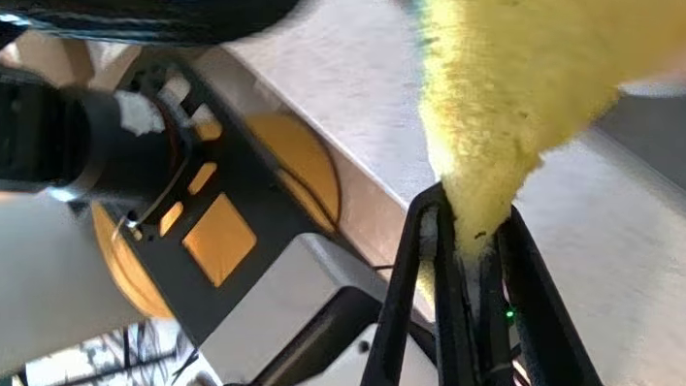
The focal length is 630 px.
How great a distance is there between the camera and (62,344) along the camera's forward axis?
1.562 metres

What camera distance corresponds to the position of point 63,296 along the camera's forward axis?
1.628 meters

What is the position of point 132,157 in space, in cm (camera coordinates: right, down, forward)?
(-15.1, -2.5, 47.3)

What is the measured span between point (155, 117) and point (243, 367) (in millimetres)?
200

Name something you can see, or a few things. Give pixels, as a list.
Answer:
- sponge (556,8)

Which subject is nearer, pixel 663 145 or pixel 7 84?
pixel 663 145

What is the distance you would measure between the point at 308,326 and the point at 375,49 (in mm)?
199

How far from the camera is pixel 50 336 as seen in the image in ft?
5.086

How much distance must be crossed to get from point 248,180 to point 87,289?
1.354 metres

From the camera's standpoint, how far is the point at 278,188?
475 mm

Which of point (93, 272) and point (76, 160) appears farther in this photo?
point (93, 272)

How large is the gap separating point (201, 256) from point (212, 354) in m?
0.079

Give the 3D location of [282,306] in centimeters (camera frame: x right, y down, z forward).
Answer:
(-4.3, 8.3, 45.5)

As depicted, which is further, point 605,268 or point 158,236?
point 158,236

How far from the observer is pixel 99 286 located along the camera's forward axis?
1.705m

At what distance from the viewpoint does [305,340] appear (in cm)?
44.6

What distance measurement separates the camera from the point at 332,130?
39.6cm

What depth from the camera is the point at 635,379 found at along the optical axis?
291mm
